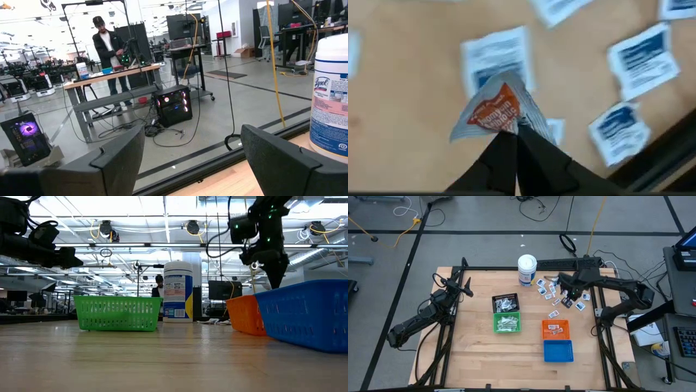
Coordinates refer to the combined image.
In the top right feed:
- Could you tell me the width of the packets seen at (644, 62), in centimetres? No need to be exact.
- 5 centimetres
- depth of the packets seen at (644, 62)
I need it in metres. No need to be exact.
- 0.21 metres
